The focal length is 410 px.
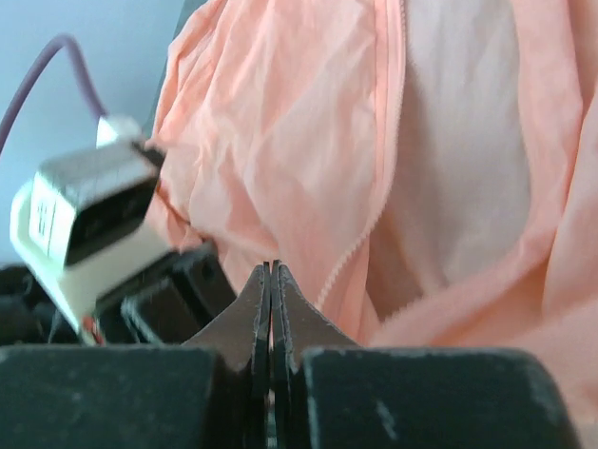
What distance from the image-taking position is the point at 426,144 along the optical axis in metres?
0.215

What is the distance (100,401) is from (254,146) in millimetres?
280

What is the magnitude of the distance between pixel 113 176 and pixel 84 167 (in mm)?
10

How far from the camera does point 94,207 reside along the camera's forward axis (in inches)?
5.47

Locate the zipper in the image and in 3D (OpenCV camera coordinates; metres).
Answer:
(394,111), at (0.051, -0.061, 0.224)

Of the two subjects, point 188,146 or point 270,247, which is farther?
point 188,146

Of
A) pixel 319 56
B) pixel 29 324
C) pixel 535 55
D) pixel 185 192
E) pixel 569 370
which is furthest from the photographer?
pixel 185 192

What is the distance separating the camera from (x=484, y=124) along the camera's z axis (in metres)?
0.193

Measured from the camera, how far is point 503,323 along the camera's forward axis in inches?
6.75

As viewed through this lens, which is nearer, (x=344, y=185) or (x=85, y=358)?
(x=85, y=358)

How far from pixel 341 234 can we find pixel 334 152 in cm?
4.8

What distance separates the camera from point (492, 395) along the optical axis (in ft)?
0.106

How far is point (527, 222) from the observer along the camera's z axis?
6.80 inches

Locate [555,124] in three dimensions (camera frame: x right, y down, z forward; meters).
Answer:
(0.101, -0.039, 0.166)

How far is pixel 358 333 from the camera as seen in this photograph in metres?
0.211

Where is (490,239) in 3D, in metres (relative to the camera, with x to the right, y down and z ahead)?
(0.085, 0.007, 0.188)

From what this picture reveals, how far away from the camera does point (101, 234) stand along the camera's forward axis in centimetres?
15.5

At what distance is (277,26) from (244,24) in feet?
0.173
